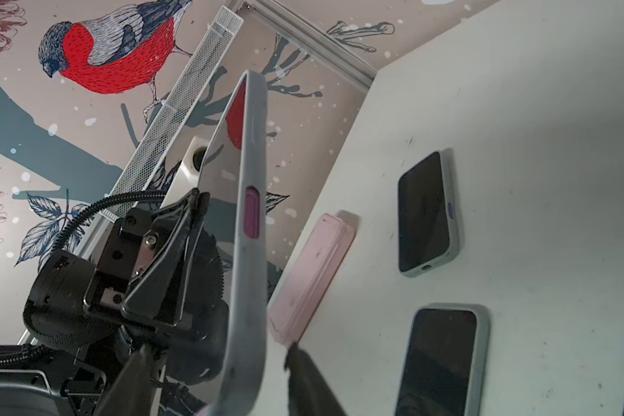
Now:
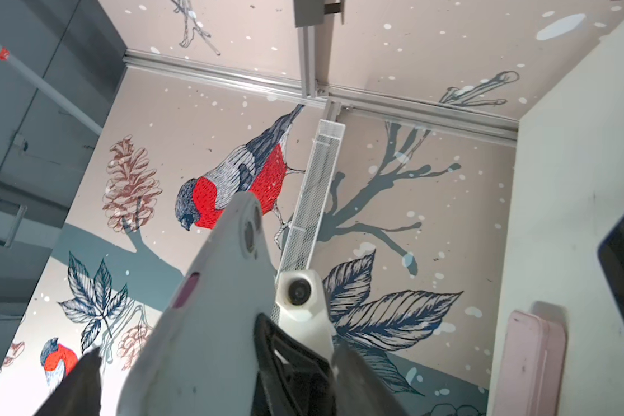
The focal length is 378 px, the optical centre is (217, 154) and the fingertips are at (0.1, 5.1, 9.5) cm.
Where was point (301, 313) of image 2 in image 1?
[195, 179]
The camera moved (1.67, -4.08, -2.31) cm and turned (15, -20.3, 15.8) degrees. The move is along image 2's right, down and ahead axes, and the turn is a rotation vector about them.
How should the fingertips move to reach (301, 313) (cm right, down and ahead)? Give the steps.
Match in image 1: (195, 179)
Lens distortion: small, but non-square pixels can throw off triangulation
Estimated depth ≈ 29.8 cm
Right of the camera ≈ 6.7 cm
Down from the camera ≈ 11.7 cm
From the fingertips = (right, down, depth) − fingertips = (6.7, 11.7, 29.8) − (0.1, 5.1, 9.5) = (6.6, 6.6, 20.3) cm
Between the fingers? no
